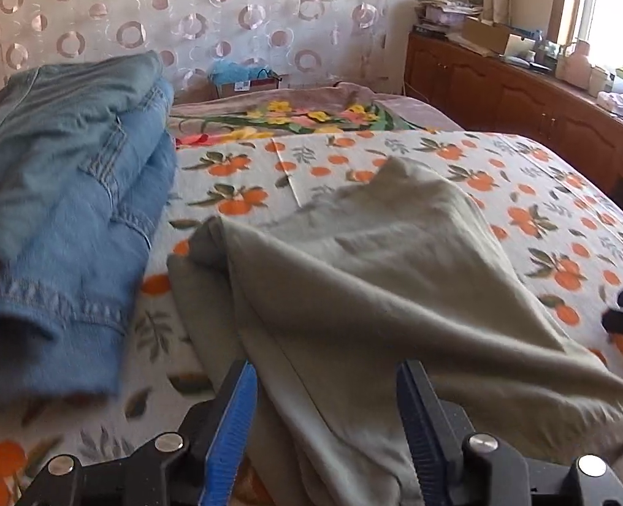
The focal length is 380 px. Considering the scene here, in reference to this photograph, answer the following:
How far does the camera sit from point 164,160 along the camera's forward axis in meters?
0.291

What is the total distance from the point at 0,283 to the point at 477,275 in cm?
23.2

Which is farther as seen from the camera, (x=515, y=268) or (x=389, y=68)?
(x=389, y=68)

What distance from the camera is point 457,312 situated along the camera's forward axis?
0.624 feet

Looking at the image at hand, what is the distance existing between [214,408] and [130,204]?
0.186 metres

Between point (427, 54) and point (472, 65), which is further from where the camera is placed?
point (427, 54)

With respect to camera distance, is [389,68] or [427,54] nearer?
[427,54]

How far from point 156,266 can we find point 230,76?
6.050ft

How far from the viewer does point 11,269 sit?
115 mm

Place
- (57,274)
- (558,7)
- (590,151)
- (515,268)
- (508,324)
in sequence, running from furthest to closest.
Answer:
(558,7), (590,151), (515,268), (508,324), (57,274)

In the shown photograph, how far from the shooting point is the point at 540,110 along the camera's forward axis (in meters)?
1.320

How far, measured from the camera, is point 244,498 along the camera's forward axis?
13.7cm

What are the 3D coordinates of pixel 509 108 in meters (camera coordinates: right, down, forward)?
(0.892, -0.676, 1.474)

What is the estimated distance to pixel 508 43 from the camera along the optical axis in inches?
55.78

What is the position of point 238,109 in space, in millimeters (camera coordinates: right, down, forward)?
(-251, -496, 1226)

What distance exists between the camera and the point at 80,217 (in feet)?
0.511

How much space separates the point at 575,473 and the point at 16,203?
0.645 ft

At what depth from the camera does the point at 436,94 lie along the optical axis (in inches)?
75.61

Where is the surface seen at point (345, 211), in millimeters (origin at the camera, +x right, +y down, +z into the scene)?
(26, -32, 286)

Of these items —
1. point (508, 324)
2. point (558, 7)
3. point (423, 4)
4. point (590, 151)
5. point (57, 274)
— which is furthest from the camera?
point (423, 4)

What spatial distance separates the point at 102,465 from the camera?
6.7 cm

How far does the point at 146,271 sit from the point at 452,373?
0.654 feet

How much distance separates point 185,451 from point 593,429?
0.175 m
